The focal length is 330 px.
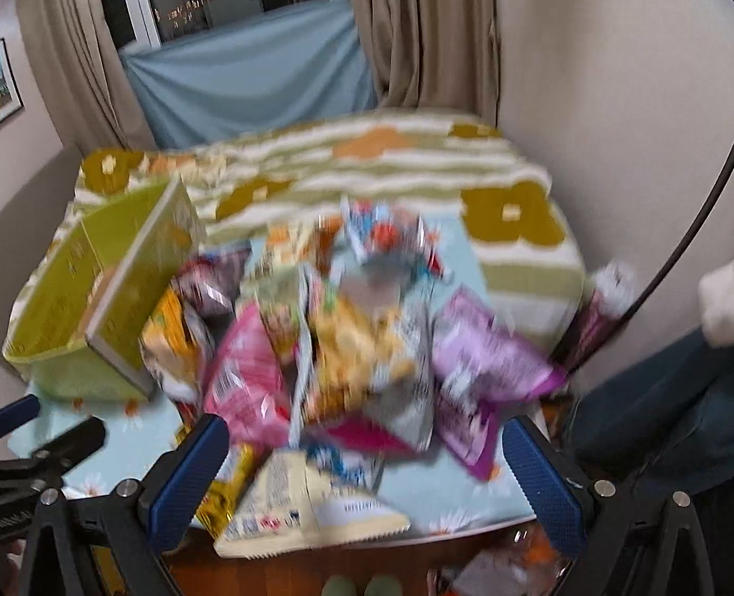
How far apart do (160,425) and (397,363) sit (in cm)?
28.7

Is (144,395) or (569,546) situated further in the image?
(144,395)

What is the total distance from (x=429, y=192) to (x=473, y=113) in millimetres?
918

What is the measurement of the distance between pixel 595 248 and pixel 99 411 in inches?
48.65

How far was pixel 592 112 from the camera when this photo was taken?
2.205ft

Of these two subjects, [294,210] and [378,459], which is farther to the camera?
[294,210]

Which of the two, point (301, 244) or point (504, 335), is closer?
point (504, 335)

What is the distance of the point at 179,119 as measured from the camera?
4.384 feet

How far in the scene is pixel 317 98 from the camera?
1.37 meters

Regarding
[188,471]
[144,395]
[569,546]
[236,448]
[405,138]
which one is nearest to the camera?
[569,546]

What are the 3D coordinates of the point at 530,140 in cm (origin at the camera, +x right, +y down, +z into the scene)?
(66.1, -65.9, 108.8)

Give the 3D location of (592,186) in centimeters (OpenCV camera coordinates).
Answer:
(69.7, -36.3, 78.8)

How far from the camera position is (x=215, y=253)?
338mm

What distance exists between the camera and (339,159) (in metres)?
0.92

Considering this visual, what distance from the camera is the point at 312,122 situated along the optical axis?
1.24m

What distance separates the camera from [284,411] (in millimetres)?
196

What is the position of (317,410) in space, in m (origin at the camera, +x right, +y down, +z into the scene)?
(-0.028, 0.064, 0.177)

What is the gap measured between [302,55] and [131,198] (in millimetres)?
1257

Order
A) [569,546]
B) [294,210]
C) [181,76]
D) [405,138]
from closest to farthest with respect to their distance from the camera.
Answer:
[569,546]
[294,210]
[405,138]
[181,76]

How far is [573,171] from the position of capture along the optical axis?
0.87 metres

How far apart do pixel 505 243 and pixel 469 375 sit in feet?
1.68

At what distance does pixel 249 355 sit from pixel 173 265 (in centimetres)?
21.8

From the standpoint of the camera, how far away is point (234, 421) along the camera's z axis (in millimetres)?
202
